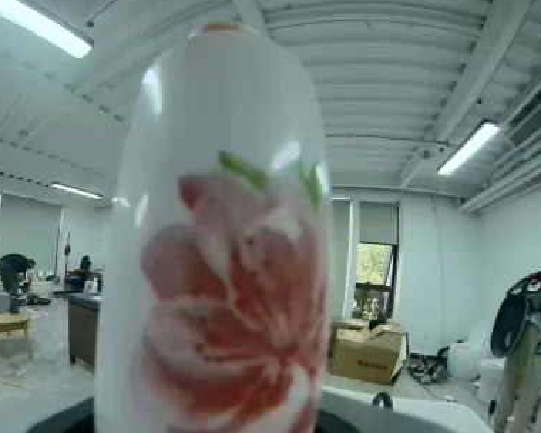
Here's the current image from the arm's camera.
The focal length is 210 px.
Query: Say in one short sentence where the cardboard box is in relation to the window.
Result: The cardboard box is on the floor below the window.
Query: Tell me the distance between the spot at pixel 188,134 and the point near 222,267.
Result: Just about 0.04 meters.
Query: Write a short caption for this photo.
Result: Glossy white object with a red flower, close up
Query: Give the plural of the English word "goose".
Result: Geese
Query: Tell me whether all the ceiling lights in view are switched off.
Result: No, they are lit.
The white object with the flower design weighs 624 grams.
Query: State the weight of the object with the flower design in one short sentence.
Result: The object with the flower design weighs 624 grams.
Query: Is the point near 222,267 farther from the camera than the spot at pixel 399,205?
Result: no
